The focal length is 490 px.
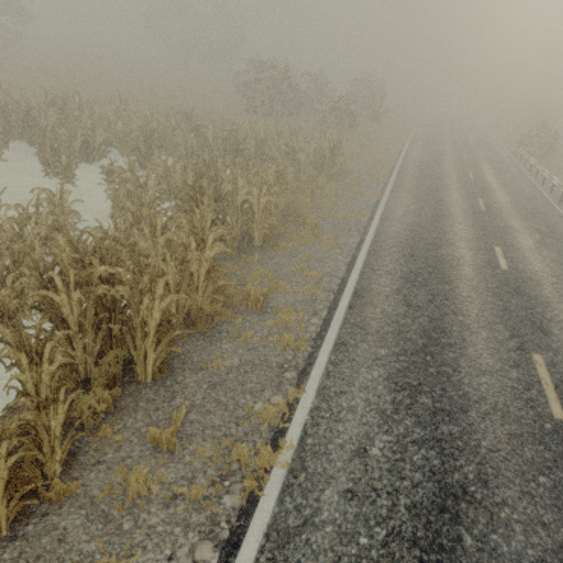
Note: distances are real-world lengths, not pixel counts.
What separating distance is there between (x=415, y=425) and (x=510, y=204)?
49.1 ft

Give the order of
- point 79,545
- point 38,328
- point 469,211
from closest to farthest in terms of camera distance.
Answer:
point 79,545 < point 38,328 < point 469,211

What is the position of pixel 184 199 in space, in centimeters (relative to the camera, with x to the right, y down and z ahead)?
(-212, -191, 1134)

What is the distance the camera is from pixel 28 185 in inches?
626

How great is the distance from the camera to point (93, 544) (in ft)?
16.6

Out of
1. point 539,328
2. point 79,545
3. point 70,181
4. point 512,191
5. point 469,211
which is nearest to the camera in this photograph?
point 79,545

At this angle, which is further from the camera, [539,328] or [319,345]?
[539,328]

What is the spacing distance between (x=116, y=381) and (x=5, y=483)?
90.3 inches

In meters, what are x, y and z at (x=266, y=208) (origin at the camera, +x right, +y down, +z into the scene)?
(-0.28, -1.74, 11.40)

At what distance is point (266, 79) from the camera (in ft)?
95.3

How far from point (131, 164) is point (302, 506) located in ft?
36.5

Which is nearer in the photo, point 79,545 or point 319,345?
point 79,545

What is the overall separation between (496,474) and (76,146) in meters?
16.0

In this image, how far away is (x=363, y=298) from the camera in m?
9.78

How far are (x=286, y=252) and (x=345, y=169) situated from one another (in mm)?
10329

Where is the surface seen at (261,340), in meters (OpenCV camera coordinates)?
(-0.27, 0.96, 8.39)

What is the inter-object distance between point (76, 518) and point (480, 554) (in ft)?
13.2

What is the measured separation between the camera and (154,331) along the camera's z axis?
269 inches

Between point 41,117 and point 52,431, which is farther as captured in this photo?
point 41,117

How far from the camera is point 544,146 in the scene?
103 ft

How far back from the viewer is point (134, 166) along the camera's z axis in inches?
543
